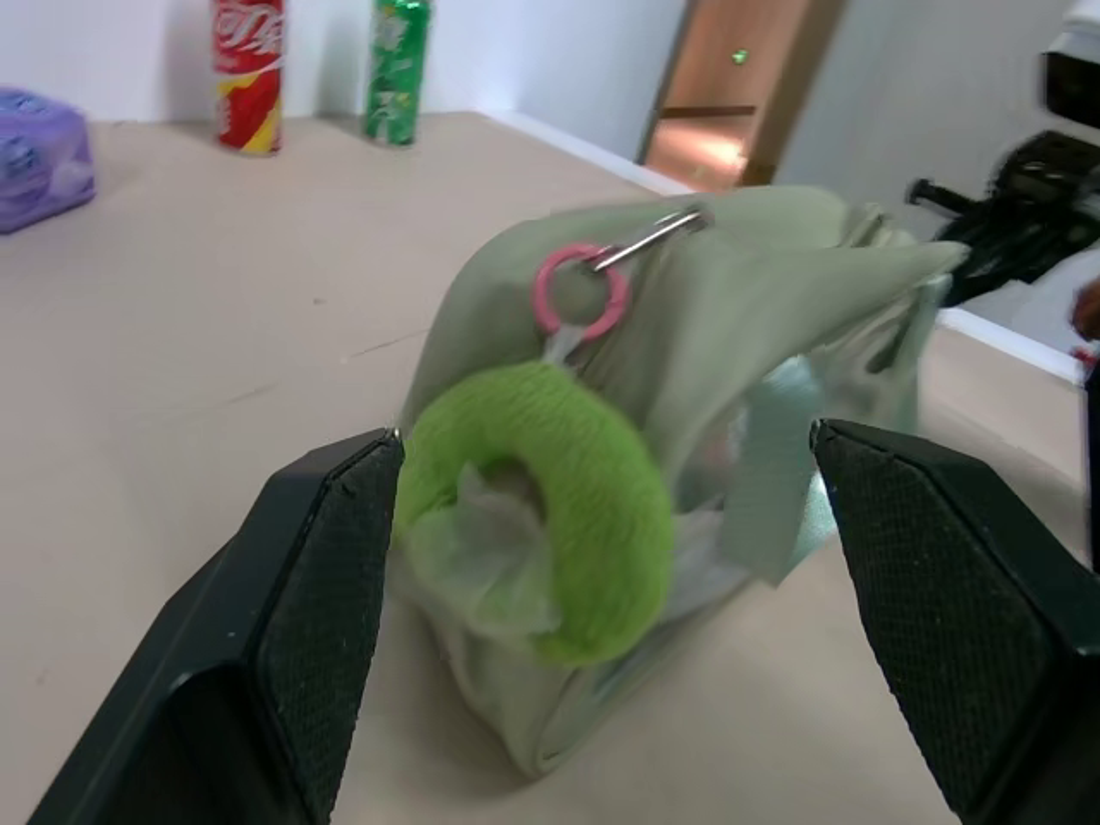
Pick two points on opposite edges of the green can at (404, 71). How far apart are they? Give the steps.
Real span ≈ 4.9 cm
Opposite edges: (372, 68), (423, 74)
Span in pixels = √((423 - 372)² + (74 - 68)²) = 51 px
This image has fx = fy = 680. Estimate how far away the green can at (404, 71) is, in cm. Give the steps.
Depth = focal length · real span / span in pixels = 680 · 4.9 / 51 = 65.3 cm
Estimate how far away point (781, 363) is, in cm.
17.1
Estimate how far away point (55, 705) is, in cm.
19.2
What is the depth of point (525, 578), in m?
0.152
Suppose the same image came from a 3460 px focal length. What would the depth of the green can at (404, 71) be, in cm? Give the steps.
Depth = focal length · real span / span in pixels = 3460 · 4.9 / 51 = 332.4 cm
